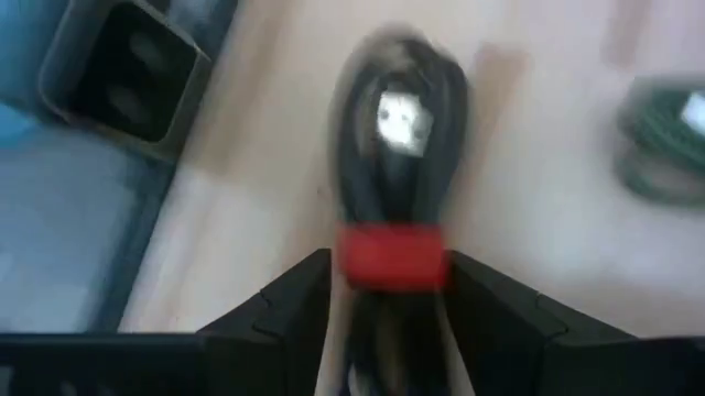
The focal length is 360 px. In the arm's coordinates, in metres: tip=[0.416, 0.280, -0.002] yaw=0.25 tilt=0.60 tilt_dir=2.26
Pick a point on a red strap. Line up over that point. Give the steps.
Red strap: at (392, 255)
Going straight down, the gripper lands at: (387, 261)
Gap right in the image ≈ 0.006 m
Gap up in the image ≈ 0.002 m
Image right, in the arm's axes = (cos(yaw), sin(yaw)) = (cos(0.25), sin(0.25)) = (0.969, 0.247)
Image up, in the arm's axes = (-sin(yaw), cos(yaw)) = (-0.247, 0.969)
Move = gap right × image right + gap up × image up = 0.006 × (0.969, 0.247) + 0.002 × (-0.247, 0.969) = (0.005, 0.003) m
Goal = tip + move = (0.416, 0.280) + (0.005, 0.003) = (0.421, 0.283) m
Distance to move = √(0.005² + 0.003²) = 0.006 m
Already lined up (within 0.02 m)? 0.006 < 0.02, so yes
